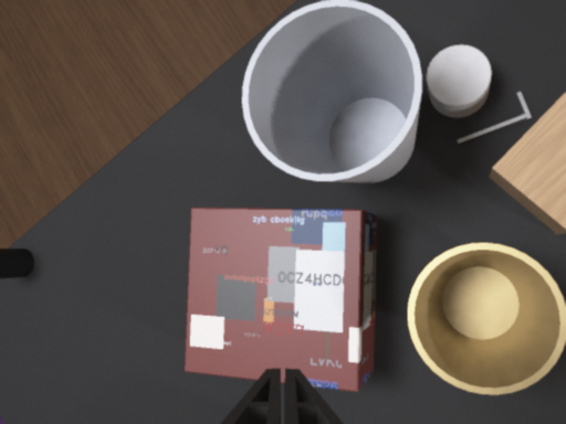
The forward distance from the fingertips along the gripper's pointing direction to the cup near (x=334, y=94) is 20.1 centimeters.
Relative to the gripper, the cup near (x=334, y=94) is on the right.
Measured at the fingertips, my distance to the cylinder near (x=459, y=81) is 23.1 centimeters.
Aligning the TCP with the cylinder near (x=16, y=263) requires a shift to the left.
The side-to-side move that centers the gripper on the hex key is 13.0 centimeters right.
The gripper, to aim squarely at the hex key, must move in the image up.
